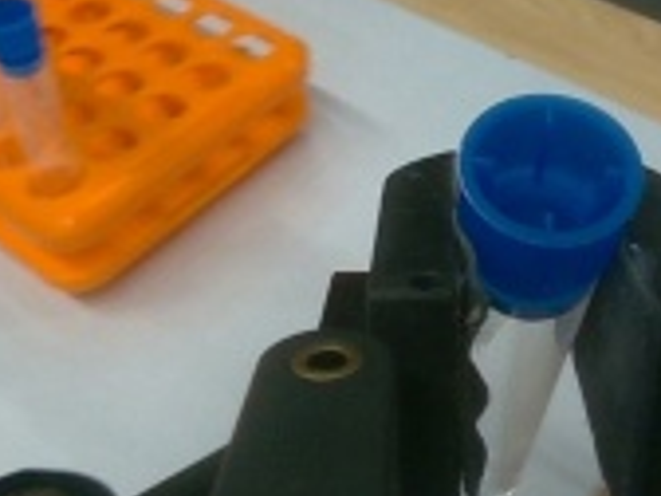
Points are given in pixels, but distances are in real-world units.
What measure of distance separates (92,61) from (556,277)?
287 millimetres

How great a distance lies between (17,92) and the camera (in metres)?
0.254

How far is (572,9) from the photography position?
45.2cm

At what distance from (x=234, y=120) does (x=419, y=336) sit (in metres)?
0.247

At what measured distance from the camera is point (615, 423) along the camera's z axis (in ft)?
0.273

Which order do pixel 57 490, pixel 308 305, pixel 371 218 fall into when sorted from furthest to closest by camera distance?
1. pixel 371 218
2. pixel 308 305
3. pixel 57 490

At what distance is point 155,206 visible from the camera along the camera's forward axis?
1.031 ft

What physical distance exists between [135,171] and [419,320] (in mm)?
231

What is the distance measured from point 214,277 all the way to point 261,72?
0.255 ft

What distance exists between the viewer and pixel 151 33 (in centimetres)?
34.1

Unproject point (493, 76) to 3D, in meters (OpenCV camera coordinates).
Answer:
(0.076, -0.079, 0.386)

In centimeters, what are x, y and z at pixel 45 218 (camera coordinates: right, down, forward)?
(-8.9, -1.0, 28.2)

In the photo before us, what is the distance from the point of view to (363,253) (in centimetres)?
32.4

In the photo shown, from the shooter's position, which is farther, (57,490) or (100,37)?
(100,37)

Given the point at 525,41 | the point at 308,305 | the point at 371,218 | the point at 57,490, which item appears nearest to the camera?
the point at 57,490

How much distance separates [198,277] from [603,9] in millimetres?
275

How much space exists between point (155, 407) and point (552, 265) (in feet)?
0.745

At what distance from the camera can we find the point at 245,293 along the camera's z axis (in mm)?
317

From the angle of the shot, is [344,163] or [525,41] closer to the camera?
[344,163]

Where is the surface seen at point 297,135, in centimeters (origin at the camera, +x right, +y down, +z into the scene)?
(-1.3, -4.8, 36.7)

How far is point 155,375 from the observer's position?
0.976 ft

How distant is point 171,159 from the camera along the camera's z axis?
0.299 meters
